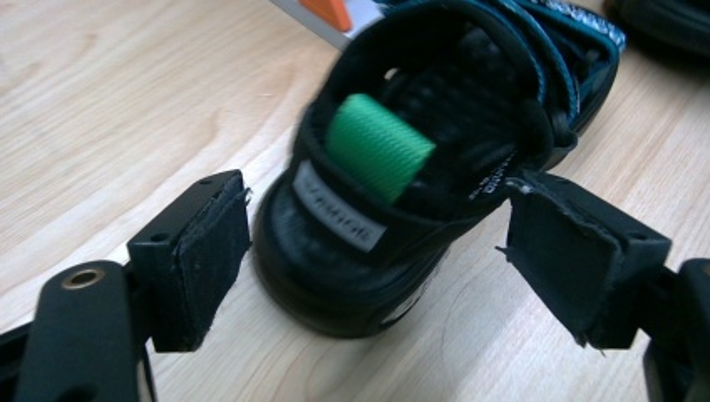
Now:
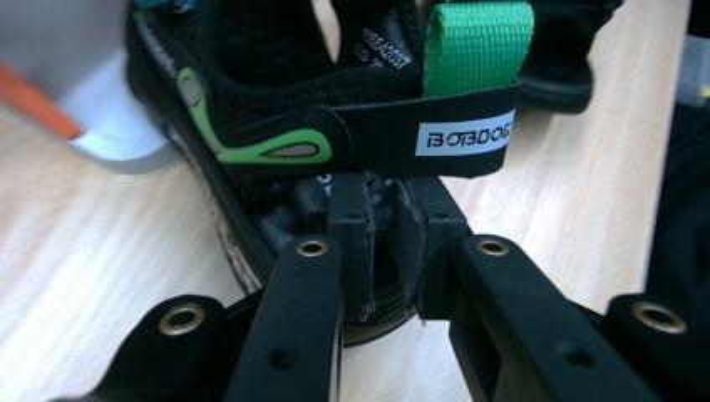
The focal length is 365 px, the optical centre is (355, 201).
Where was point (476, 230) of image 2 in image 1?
[659, 163]
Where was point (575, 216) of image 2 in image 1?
out of view
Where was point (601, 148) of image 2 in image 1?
out of view
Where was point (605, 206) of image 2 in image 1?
out of view
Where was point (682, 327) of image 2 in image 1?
on the gripper
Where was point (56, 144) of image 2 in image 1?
[321, 40]
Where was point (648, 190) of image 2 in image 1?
out of view
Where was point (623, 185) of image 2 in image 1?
out of view
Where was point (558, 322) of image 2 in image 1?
on the gripper
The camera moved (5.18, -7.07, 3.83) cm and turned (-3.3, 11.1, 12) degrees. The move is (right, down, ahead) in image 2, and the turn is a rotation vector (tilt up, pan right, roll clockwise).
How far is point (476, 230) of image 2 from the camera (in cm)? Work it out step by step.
In image 1: (659, 163)
Lens distortion: small
With the camera's turn undone = (659, 163) rotated by (3.3, -11.1, -12) degrees = (543, 99)
Disparity in y = 99 − 230 = -131 px
Pixels from centre = 99 − 201 = -102 px
Depth = (focal length × move down − pixels from centre × move ahead) ÷ disparity = (365 × (-7.07) − (-102) × 3.83) ÷ (-131) = (-2580.55 − (-390.66)) ÷ (-131) = -2189.89 ÷ (-131) = 16.7 cm
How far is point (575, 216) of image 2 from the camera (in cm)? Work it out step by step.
In image 1: out of view, so can't triangulate
Depth ≈ 17.5 cm
